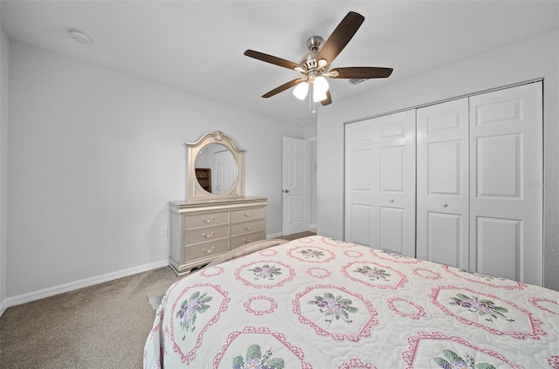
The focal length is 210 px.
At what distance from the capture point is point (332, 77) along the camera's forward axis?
1718 mm

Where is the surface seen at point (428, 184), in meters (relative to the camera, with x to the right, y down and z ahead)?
(1.71, 0.00, 2.46)

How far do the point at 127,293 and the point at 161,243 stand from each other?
717mm

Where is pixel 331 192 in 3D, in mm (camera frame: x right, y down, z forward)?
(799, 121, 3285)

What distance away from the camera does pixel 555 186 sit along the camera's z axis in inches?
69.9

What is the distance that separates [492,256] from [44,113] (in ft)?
14.8

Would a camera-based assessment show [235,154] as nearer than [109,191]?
No

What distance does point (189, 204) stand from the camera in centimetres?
260

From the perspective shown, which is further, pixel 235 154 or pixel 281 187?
pixel 281 187

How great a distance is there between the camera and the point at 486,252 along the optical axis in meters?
2.11

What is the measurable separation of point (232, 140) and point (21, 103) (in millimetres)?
2177

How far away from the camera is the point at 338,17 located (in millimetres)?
1586

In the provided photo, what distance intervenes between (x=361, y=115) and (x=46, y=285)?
3985 millimetres

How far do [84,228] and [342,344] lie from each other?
108 inches

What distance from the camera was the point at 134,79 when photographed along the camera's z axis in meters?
2.54

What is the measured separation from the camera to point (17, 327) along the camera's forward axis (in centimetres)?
163

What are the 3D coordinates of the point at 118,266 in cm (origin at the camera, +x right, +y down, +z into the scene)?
(-185, 94, 245)

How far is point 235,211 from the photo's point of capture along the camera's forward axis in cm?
305

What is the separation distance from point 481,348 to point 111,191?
122 inches

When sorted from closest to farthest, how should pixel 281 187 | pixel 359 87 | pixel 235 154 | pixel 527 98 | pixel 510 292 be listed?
pixel 510 292, pixel 527 98, pixel 359 87, pixel 235 154, pixel 281 187

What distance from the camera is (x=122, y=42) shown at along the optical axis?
6.29ft

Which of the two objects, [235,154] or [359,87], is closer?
[359,87]

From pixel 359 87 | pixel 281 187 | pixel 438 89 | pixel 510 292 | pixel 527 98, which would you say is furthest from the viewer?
pixel 281 187
